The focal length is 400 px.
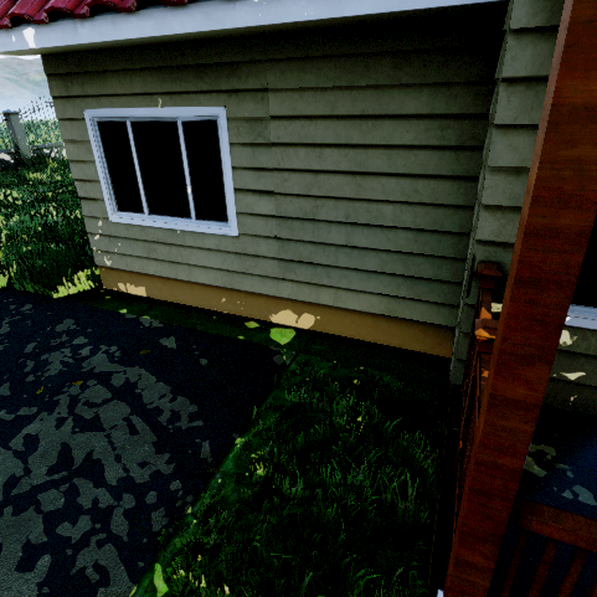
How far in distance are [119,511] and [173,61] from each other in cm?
405

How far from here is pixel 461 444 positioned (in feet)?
7.96

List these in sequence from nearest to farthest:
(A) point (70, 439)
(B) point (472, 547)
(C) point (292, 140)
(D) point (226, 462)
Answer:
1. (B) point (472, 547)
2. (D) point (226, 462)
3. (A) point (70, 439)
4. (C) point (292, 140)

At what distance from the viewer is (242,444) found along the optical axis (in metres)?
3.31

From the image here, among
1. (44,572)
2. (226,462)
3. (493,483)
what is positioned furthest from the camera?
(226,462)

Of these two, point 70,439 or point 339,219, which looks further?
point 339,219

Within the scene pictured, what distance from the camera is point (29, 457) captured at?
3.28 m

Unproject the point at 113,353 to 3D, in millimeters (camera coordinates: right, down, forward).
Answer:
(-2044, 588, 4463)

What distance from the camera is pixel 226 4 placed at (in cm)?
304

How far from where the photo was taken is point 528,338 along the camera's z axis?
1.03 metres

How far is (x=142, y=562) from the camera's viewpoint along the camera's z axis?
255 centimetres

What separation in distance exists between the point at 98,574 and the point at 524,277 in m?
2.89

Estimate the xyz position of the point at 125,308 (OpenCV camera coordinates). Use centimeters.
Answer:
(-253, 12, 587)

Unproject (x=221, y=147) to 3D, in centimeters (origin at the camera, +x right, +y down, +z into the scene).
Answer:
(-83, -165, 420)

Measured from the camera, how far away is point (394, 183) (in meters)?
3.64

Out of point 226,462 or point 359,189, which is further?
point 359,189

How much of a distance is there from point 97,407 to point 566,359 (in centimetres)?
391

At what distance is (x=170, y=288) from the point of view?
18.0 ft

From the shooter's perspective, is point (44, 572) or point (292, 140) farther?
point (292, 140)

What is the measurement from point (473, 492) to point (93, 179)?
17.8 ft

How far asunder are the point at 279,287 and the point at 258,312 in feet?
1.74

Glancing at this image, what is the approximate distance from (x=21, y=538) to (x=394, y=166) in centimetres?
395

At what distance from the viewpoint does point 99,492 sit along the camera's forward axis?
2985 mm
